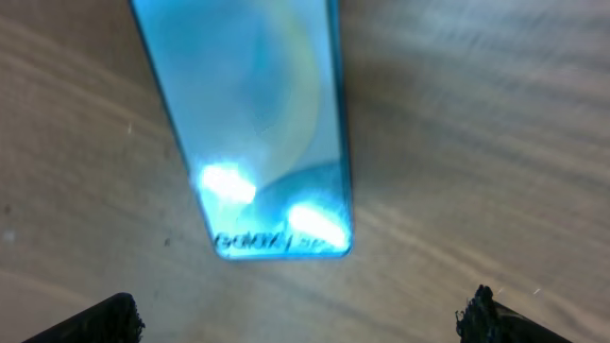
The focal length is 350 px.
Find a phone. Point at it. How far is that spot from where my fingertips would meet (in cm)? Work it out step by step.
Where the fingertips would meet: pixel (303, 313), depth ≈ 9.5 cm
Phone: pixel (246, 54), depth ≈ 13.1 cm
Forward = object depth − fingertip depth = 13.1 − 9.5 = 3.6 cm
Right of the fingertips ≈ -2.2 cm
Down from the fingertips ≈ -8.6 cm
Straight-line distance = √(forward² + right² + down²) = √(3.6² + (-2.2)² + (-8.6)²) = 9.6 cm
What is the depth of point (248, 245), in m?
0.182
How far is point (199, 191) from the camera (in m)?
0.167
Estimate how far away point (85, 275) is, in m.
0.222
